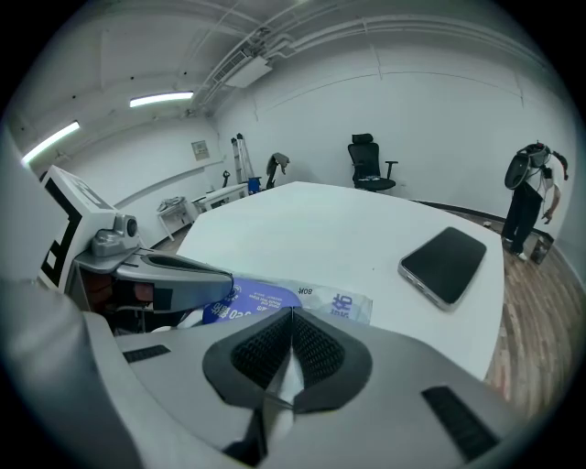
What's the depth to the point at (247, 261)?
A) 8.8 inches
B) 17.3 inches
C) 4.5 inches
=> A
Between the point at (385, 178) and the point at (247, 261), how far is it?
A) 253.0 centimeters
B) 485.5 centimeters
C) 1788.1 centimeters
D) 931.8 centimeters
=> A
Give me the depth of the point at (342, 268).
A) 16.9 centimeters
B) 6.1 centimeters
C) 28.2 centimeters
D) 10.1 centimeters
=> A
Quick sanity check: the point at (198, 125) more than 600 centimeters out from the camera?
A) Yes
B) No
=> B
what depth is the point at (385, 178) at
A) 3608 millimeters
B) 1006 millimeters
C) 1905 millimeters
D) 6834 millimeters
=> C
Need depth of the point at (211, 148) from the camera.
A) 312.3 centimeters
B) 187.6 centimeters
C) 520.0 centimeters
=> A
